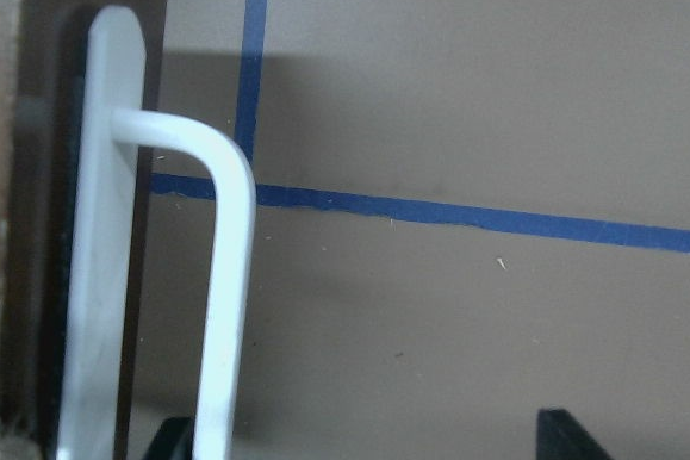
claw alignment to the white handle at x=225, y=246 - left by 4 centimeters, up by 6 centimeters
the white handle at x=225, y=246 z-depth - 13 centimeters
